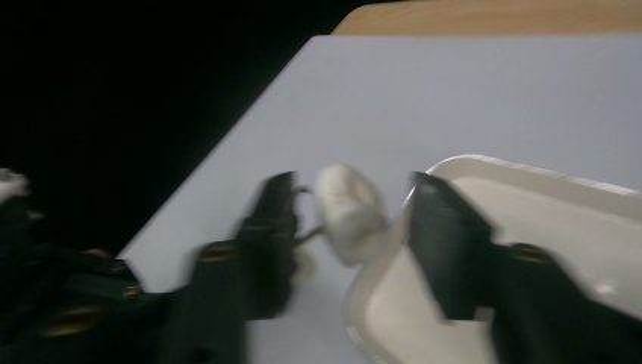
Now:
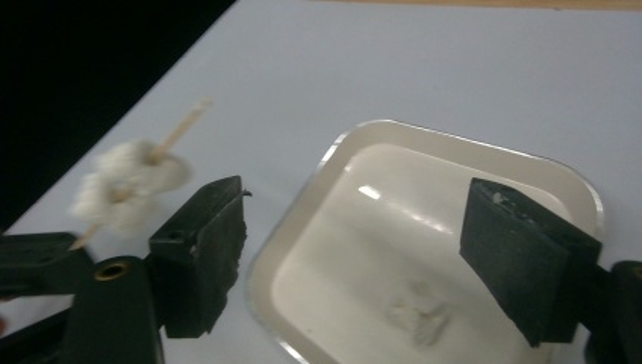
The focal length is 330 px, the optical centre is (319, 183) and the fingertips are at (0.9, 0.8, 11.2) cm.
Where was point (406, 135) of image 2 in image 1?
[494, 169]
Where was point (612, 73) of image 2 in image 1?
out of view
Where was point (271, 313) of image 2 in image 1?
[369, 339]
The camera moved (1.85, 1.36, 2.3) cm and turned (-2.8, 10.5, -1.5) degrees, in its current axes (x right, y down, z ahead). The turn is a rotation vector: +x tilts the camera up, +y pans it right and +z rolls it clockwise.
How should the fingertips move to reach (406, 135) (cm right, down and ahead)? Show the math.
In image 1: (494, 169)
Lens distortion: small
Corrected for the turn = (494, 169) rotated by (2.8, -10.5, 1.5) degrees = (423, 158)
Shift in y = 158 − 135 = 23 px
Pixels from centre = 158 − 183 = -25 px
Depth = (focal length × move down − pixels from centre × move ahead) / shift = (330 × 1.36 − (-25) × 2.3) / 23 = (448.8 − (-57.5)) / 23 = 506.3 / 23 = 22.0 cm
Right of the camera = (x − centre x) × depth / focal length = (406 − 319) × 22.0 / 330 = 5.8 cm
Down from the camera = (y − centre y) × depth / focal length = (135 − 183) × 22.0 / 330 = -3.2 cm
Offset = (right, down, depth) − fingertips = (5.8, -3.2, 22.0) − (0.9, 0.8, 11.2) = (4.9, -4.0, 10.8) cm
Between the fingers? no
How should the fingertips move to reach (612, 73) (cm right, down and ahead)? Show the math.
In image 1: out of view, so can't triangulate
Estimated depth ≈ 19.9 cm
Right of the camera = (x − centre x) × depth / focal length = (612 − 319) × 19.9 / 330 = 17.7 cm
Down from the camera = (y − centre y) × depth / focal length = (73 − 183) × 19.9 / 330 = -6.6 cm
Offset = (right, down, depth) − fingertips = (17.7, -6.6, 19.9) − (0.9, 0.8, 11.2) = (16.8, -7.4, 8.7) cm
Between the fingers? no
